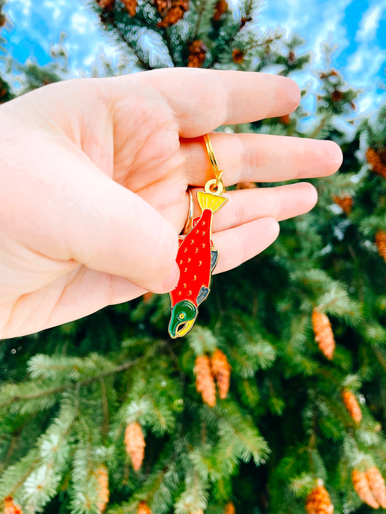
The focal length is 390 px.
how wide would u say the pine cone at column 204, row 380 is
I need it in mm. Leave out the unit. 25
The pine cone at column 204, row 380 — how long is it in mm? Leave out the unit. 75
